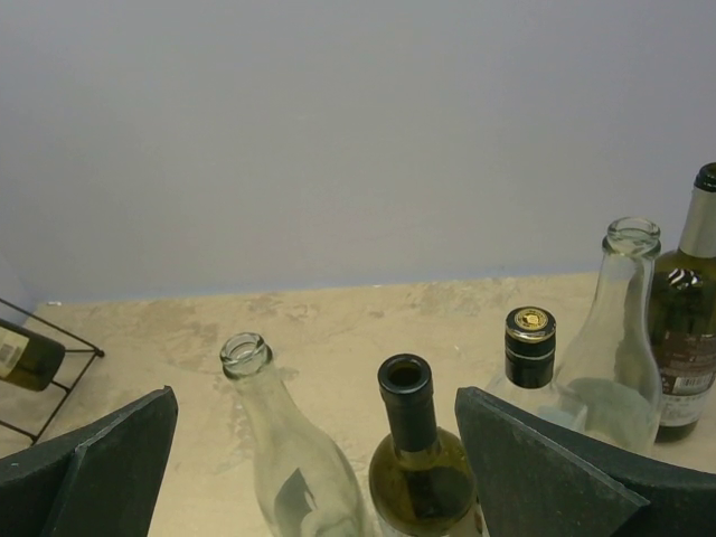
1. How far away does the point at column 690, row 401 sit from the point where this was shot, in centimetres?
47 centimetres
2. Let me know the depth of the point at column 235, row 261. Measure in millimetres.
822 millimetres
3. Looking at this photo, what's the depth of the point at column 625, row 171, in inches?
26 inches
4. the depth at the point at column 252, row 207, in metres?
0.75 metres
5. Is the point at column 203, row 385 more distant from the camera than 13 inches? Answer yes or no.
Yes
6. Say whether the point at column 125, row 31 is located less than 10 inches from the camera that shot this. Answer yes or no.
No
